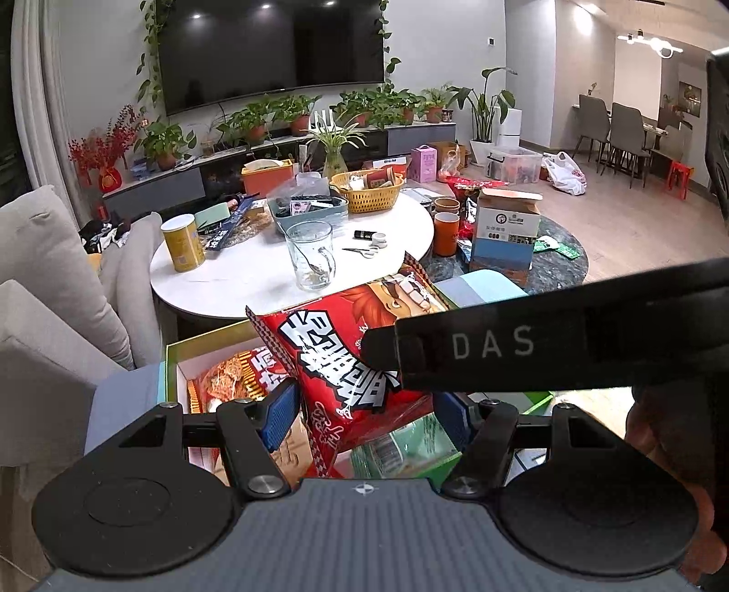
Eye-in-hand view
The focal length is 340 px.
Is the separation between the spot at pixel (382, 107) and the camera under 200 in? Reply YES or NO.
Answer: YES
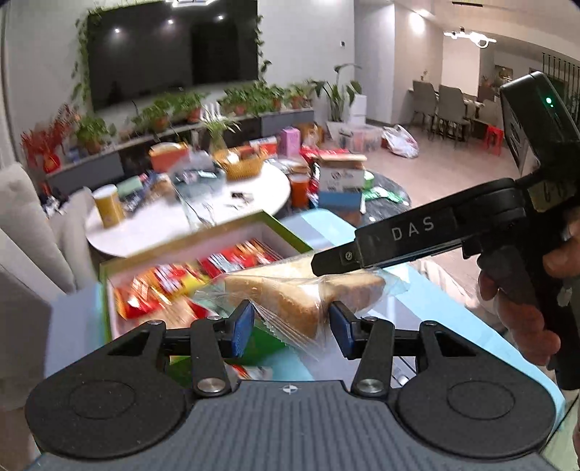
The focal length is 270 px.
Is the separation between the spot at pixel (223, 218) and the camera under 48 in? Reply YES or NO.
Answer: YES
